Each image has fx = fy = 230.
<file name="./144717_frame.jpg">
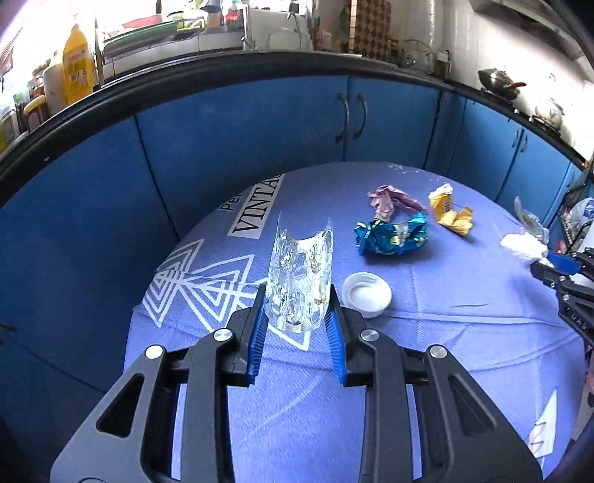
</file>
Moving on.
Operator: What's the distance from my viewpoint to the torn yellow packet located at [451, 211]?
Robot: roughly 249 millimeters
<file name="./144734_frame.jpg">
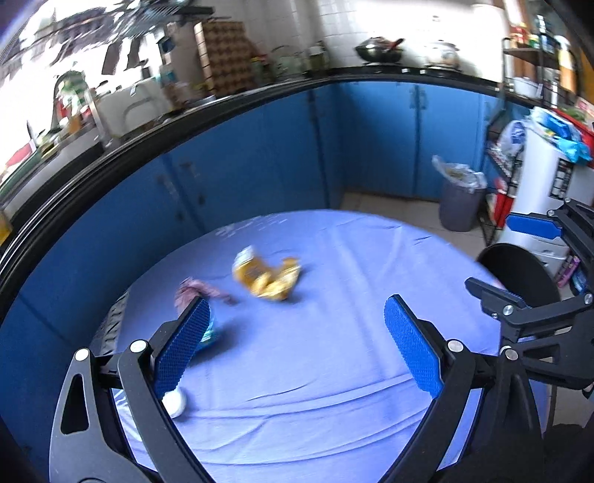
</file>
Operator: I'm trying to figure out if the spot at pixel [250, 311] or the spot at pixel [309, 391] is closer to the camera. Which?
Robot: the spot at pixel [309, 391]
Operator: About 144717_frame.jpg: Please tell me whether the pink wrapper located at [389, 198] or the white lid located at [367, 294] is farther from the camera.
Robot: the pink wrapper
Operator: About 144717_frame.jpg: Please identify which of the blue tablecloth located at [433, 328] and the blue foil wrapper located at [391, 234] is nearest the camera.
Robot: the blue tablecloth
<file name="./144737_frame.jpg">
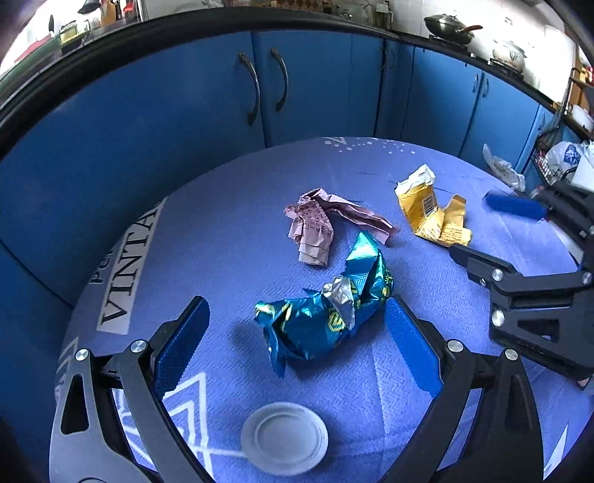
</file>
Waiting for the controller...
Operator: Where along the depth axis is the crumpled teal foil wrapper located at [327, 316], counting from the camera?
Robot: roughly 100 millimeters
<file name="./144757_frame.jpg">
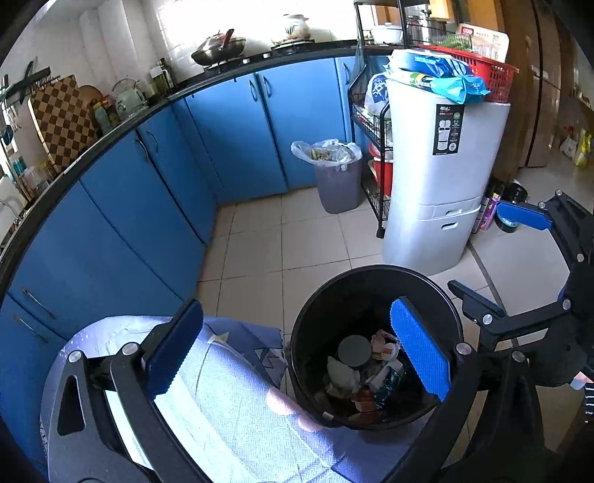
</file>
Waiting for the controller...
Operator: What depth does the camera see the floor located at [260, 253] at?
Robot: roughly 1104 millimeters
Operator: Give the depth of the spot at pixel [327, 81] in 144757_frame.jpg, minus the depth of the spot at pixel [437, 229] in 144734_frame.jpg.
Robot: -208 millimeters
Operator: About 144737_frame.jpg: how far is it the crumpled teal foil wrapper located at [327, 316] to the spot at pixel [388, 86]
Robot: roughly 1106 millimeters
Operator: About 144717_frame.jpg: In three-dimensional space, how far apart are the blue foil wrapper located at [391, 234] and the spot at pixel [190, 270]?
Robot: roughly 195 millimeters
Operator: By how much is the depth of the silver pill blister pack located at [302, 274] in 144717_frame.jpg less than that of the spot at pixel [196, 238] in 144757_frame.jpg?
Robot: 953 millimeters
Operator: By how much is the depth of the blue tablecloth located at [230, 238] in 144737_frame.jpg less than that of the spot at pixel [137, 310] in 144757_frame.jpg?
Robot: 418 millimeters
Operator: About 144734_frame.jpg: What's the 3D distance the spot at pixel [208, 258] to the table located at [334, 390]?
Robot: roughly 250 millimeters
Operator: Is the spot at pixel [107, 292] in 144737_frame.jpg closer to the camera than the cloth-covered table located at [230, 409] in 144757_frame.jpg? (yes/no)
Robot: yes
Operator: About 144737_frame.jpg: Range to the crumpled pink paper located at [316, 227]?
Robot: roughly 146 millimeters
